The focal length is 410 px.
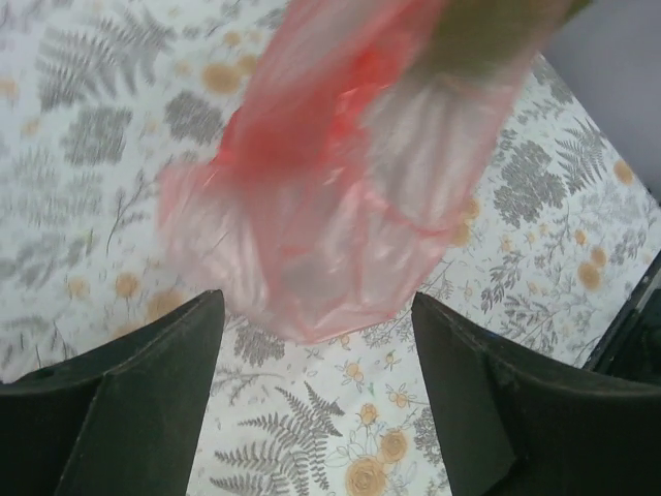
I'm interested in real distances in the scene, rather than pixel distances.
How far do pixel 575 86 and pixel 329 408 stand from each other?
0.669 m

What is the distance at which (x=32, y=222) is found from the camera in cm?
33.6

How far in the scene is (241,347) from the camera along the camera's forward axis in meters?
0.366

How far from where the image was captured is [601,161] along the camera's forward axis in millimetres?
628

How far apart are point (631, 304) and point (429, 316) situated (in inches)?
23.11

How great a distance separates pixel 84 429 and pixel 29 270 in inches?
13.01

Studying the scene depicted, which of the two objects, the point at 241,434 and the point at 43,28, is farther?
the point at 43,28

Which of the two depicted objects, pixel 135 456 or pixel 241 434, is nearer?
pixel 135 456

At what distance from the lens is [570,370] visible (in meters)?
0.080

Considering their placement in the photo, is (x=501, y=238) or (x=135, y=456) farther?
(x=501, y=238)

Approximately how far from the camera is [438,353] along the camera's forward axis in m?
0.120

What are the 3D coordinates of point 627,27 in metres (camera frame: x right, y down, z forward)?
(0.457, -0.336, 0.600)

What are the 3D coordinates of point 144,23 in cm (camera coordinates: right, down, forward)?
(-18.8, -24.1, 42.2)

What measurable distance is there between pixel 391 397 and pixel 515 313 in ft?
0.646

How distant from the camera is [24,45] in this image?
37.4 cm

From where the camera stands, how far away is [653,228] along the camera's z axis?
625 millimetres

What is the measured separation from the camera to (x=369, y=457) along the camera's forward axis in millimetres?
378
